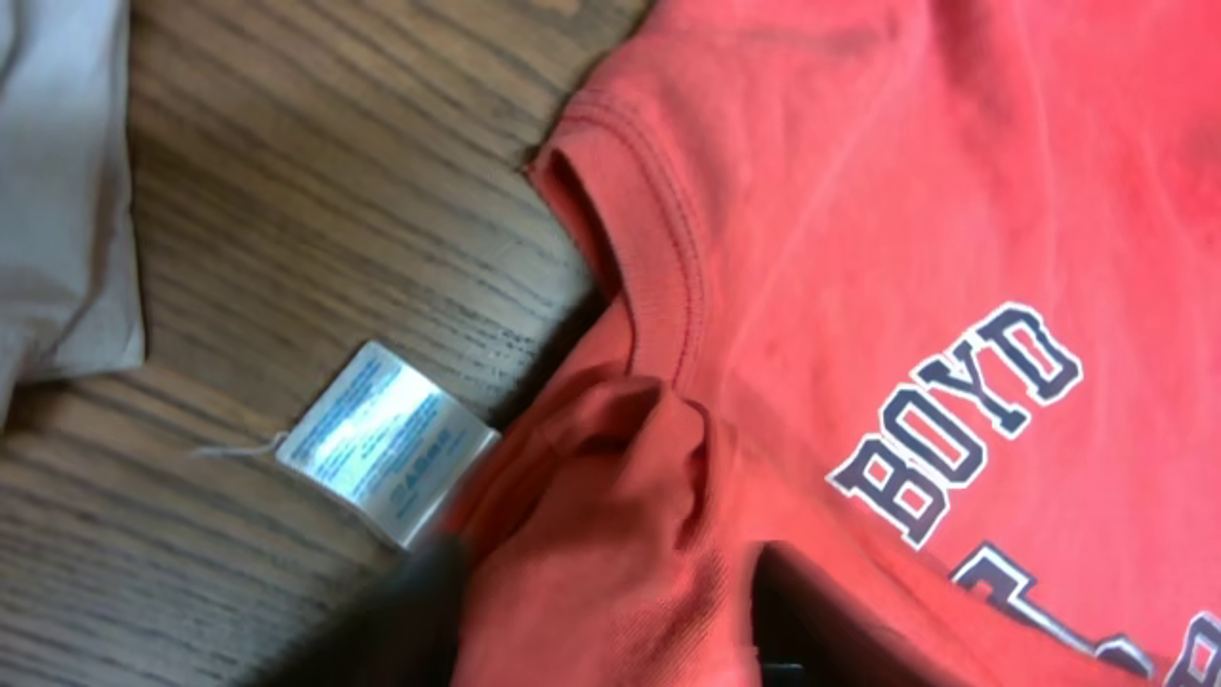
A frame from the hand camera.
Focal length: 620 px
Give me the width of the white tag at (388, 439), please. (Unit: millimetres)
36 millimetres

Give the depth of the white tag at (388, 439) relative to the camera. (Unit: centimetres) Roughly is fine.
14 centimetres

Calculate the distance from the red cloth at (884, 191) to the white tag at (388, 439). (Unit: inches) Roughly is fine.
6 inches

